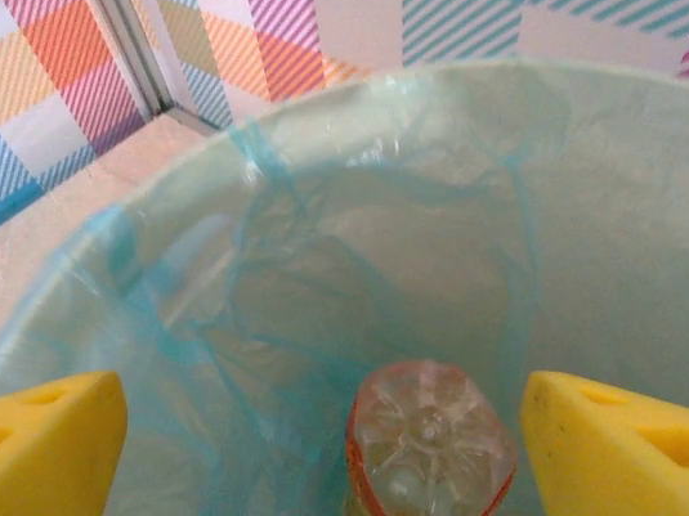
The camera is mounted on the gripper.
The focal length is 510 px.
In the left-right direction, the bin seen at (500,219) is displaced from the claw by 7 centimetres right.
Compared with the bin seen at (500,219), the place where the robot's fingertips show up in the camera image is lower.
